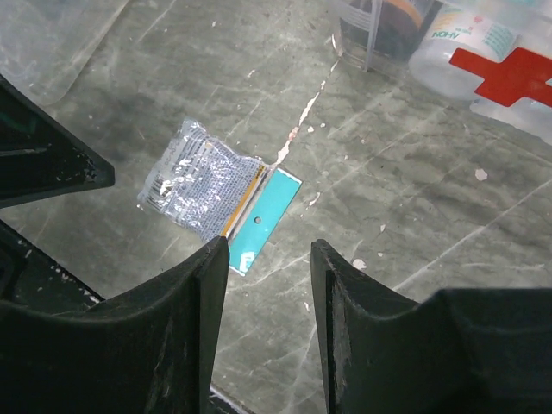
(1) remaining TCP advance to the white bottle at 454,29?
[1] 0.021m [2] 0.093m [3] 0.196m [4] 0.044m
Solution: 2
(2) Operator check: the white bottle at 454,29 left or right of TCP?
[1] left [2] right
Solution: 2
